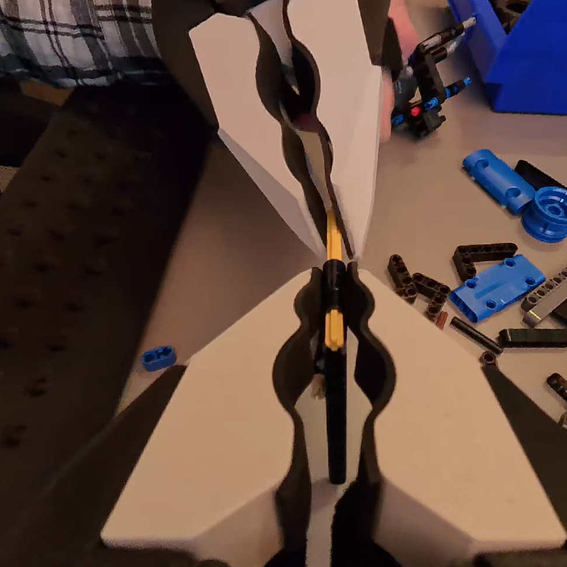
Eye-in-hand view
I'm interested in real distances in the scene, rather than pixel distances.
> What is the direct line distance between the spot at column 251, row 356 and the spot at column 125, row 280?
168 mm
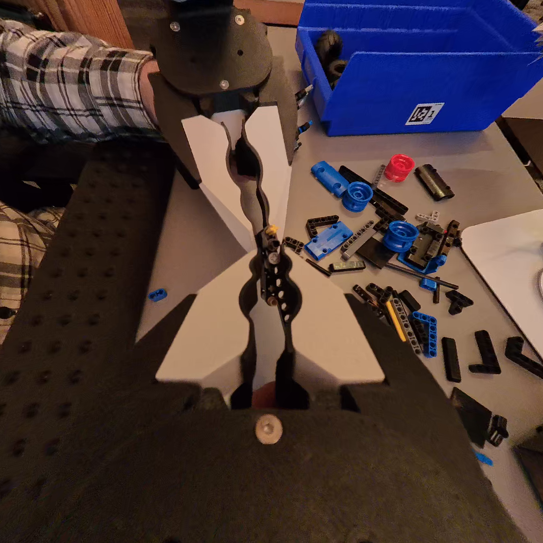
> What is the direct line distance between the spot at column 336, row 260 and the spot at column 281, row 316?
135 mm
